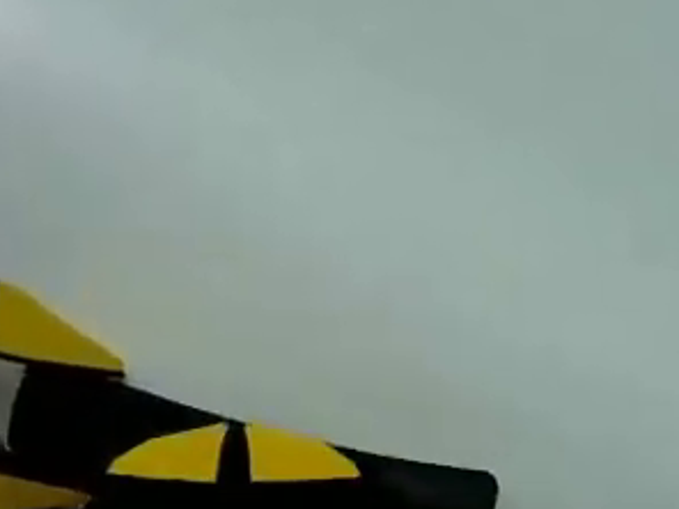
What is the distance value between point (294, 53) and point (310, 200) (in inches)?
2.83

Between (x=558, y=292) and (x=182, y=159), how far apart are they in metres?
0.146

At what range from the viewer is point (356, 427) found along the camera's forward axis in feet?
0.461

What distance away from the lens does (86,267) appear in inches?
6.40

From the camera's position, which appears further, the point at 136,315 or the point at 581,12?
the point at 581,12

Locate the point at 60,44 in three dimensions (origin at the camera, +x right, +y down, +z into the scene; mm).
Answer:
(-147, -112, 210)

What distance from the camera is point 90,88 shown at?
19.5cm

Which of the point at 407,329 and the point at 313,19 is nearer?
the point at 407,329

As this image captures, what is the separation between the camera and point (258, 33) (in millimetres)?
201

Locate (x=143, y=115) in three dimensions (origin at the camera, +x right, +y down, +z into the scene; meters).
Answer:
(-0.082, -0.059, 0.187)

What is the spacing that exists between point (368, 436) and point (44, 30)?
264mm

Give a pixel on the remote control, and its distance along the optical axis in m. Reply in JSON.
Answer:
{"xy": [420, 496], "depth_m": 0.106}

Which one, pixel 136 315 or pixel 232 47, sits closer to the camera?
pixel 136 315

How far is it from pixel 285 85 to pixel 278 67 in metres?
0.012

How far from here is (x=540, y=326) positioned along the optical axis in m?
0.148

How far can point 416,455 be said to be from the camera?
137 millimetres

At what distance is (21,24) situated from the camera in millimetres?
223

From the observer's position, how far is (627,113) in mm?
175
